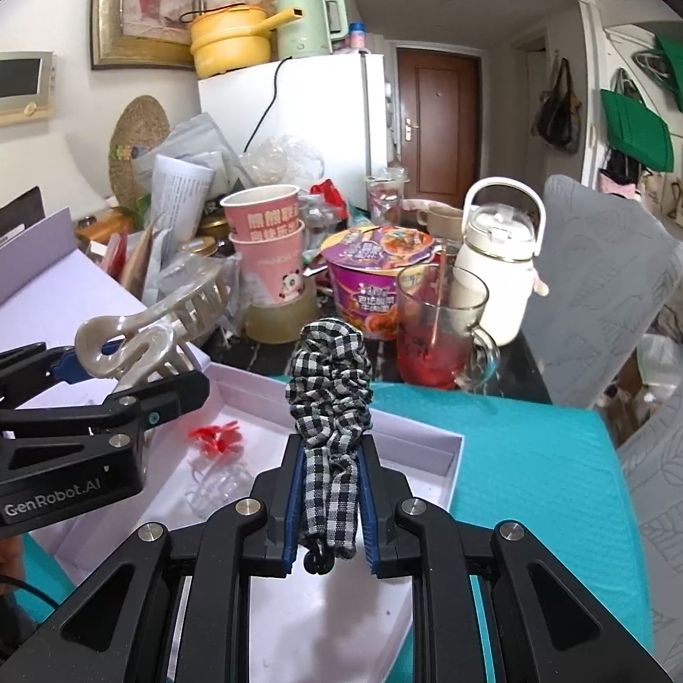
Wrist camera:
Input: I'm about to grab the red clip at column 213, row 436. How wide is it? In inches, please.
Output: Approx. 1.0 inches.
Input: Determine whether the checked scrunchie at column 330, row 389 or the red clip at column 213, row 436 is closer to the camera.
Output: The checked scrunchie.
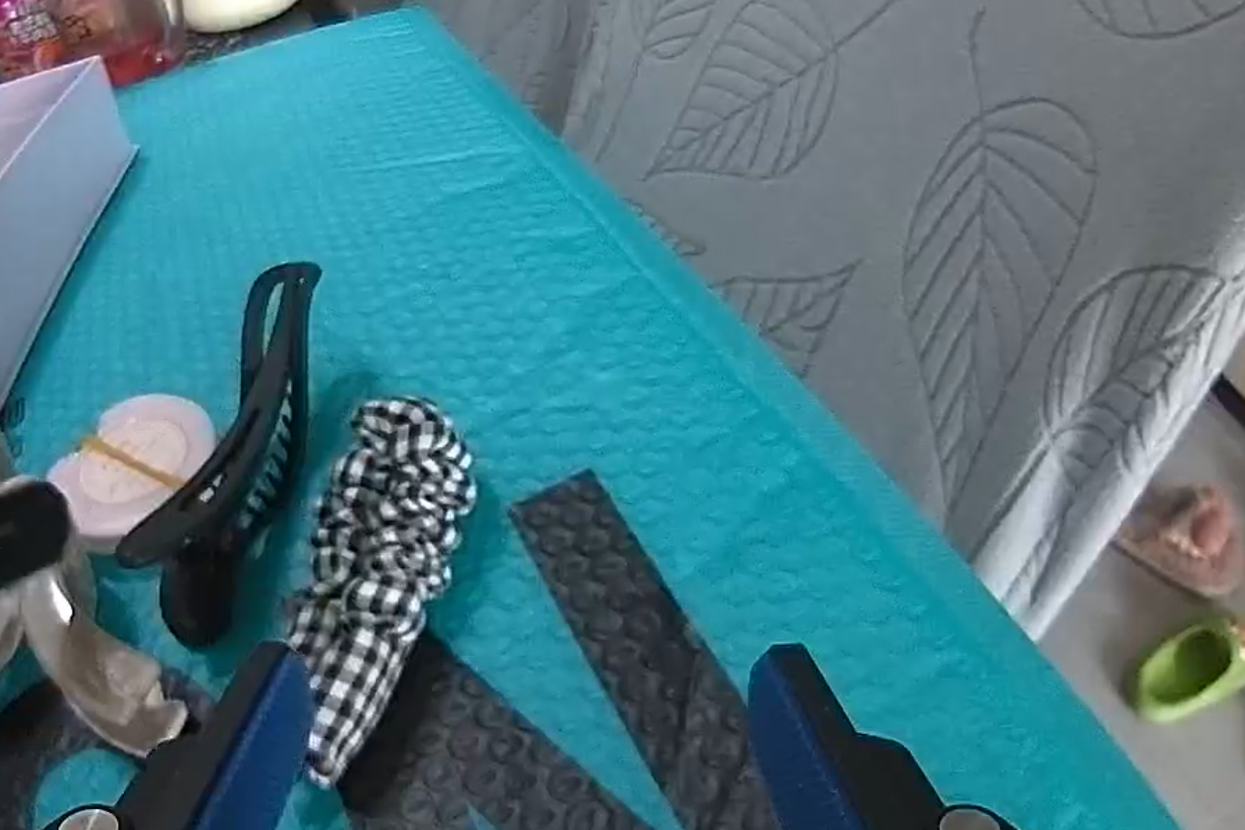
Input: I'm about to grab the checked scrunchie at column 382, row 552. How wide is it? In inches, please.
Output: Approx. 1.1 inches.
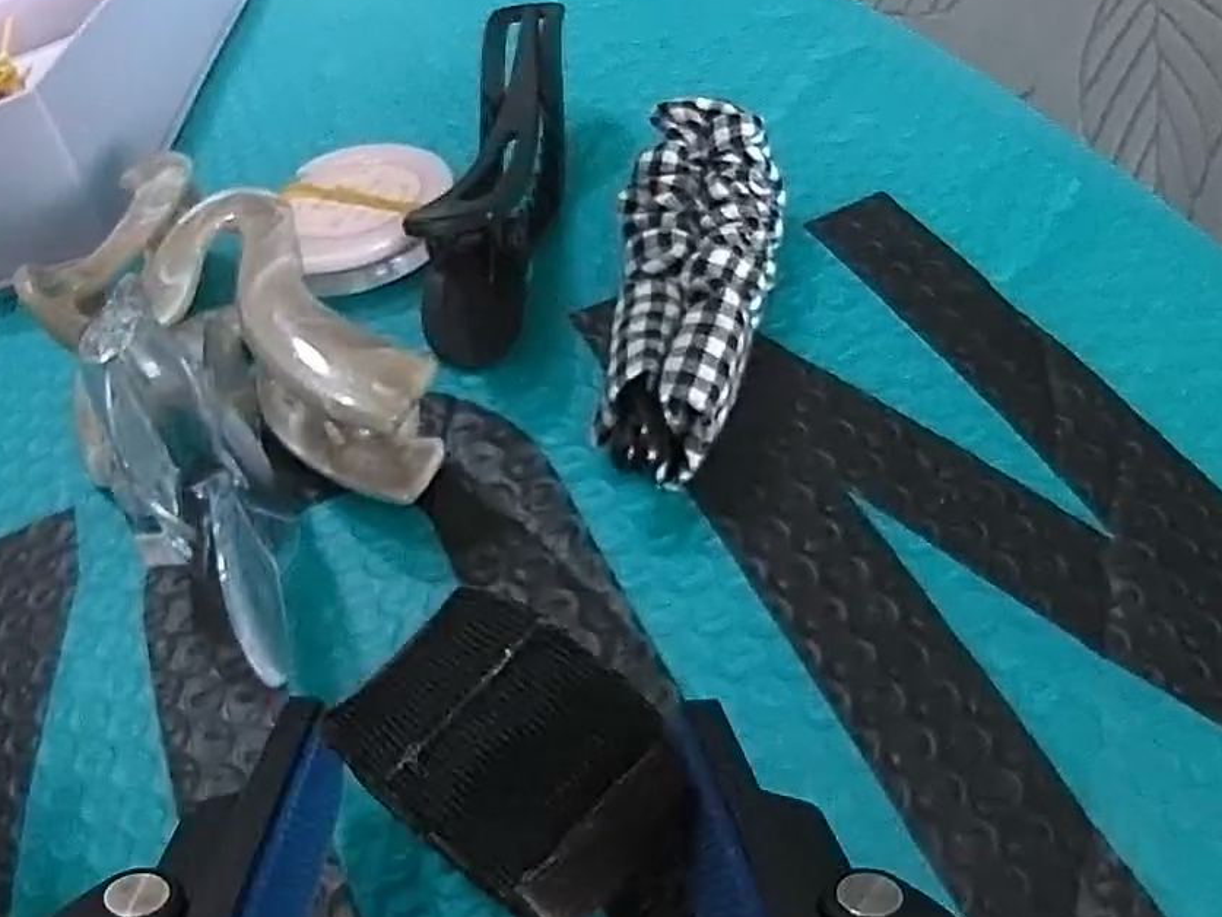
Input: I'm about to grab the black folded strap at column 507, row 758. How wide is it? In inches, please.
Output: Approx. 1.5 inches.
